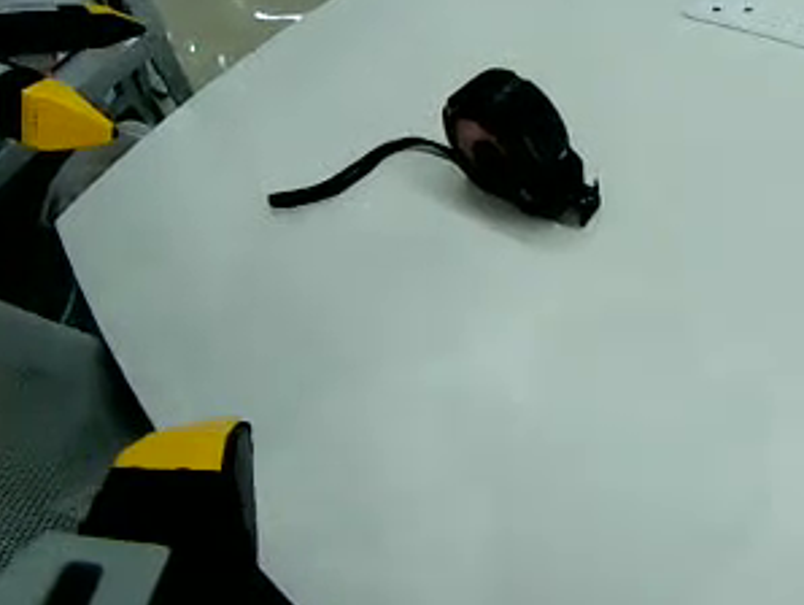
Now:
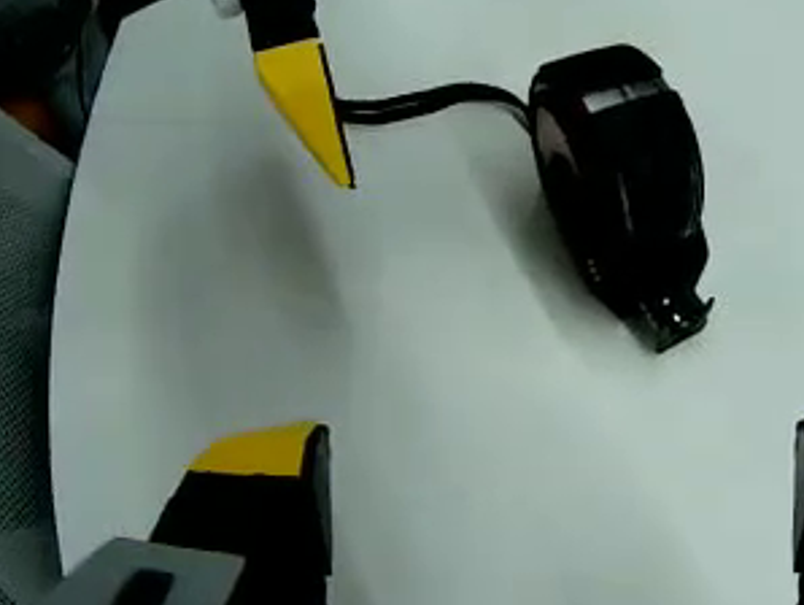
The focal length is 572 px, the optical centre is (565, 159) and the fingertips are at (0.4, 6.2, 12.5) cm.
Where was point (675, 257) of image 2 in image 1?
[565, 170]
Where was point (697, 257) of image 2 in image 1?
[577, 165]
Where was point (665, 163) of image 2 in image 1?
[540, 117]
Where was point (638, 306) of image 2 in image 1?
[560, 206]
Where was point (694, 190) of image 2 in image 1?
[559, 126]
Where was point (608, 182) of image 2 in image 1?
[516, 140]
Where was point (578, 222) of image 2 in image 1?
[505, 174]
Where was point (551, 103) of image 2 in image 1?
[465, 114]
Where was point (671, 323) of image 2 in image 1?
[582, 205]
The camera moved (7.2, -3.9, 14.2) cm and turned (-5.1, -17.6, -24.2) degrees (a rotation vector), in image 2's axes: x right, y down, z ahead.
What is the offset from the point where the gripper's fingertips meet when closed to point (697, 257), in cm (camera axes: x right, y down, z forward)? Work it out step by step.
Same point in image 1: (577, 165)
Lens distortion: small
Corrected for the turn = (577, 165) rotated by (5.1, 17.6, 24.2) degrees = (762, 157)
Disparity in y = 157 − 257 = -100 px
Pixels from centre = 157 − 159 = -2 px
Depth = (focal length × move down − pixels from centre × move ahead) ÷ disparity = (572 × (-3.9) − (-2) × 14.2) ÷ (-100) = (-2230.8 − (-28.4)) ÷ (-100) = -2202.4 ÷ (-100) = 22.0 cm
Right of the camera ≈ 5.2 cm
Down from the camera ≈ 3.9 cm
Offset = (right, down, depth) − fingertips = (5.2, 3.9, 22.0) − (0.4, 6.2, 12.5) = (4.8, -2.3, 9.5) cm
Between the fingers? no
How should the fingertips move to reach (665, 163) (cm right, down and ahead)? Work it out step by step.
Same point in image 1: (540, 117)
Lens distortion: small
Corrected for the turn = (540, 117) rotated by (5.1, 17.6, 24.2) degrees = (747, 95)
Disparity in x = 747 − 665 = 82 px
Pixels from centre = 747 − 565 = 182 px
Depth = (focal length × move right − pixels from centre × move ahead) ÷ disparity = (572 × 7.2 − 182 × 14.2) ÷ 82 = (4118.4 − 2584.4) ÷ 82 = 1534 ÷ 82 = 18.7 cm
Right of the camera = (x − centre x) × depth ÷ focal length = (665 − 565) × 18.7 ÷ 572 = 3.3 cm
Down from the camera = (y − centre y) × depth ÷ focal length = (163 − 159) × 18.7 ÷ 572 = 0.1 cm
Offset = (right, down, depth) − fingertips = (3.3, 0.1, 18.7) − (0.4, 6.2, 12.5) = (2.9, -6.1, 6.2) cm
Between the fingers? no
